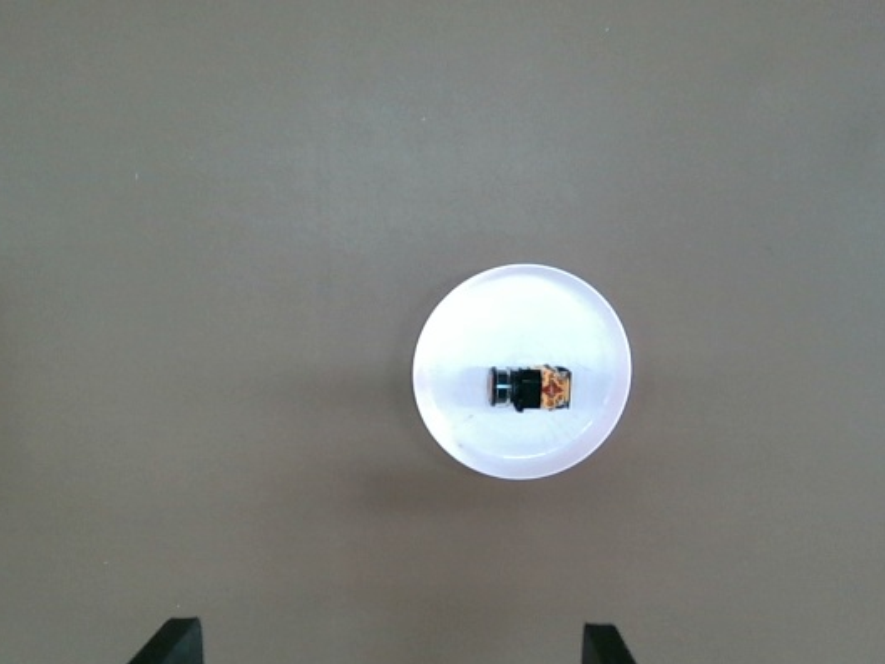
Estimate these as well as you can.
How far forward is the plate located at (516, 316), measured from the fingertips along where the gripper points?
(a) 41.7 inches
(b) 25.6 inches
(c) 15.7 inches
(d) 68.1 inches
c
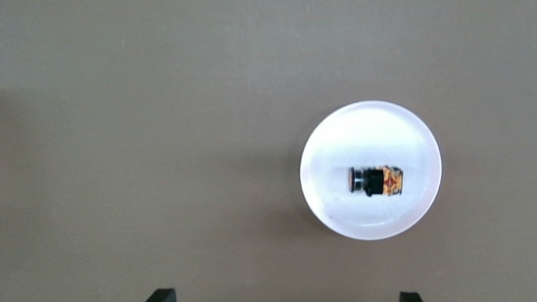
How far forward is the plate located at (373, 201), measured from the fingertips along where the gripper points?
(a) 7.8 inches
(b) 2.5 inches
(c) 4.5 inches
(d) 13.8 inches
d
